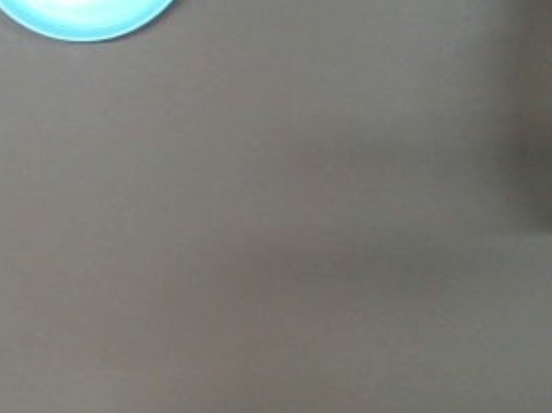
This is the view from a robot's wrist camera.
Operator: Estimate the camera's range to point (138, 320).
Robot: About 64.2 cm
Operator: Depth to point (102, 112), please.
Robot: About 60.4 cm
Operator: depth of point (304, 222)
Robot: About 64.5 cm
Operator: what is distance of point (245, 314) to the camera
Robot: About 65.4 cm
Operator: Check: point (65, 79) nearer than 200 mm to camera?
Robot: No
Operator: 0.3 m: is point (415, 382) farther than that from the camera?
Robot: Yes
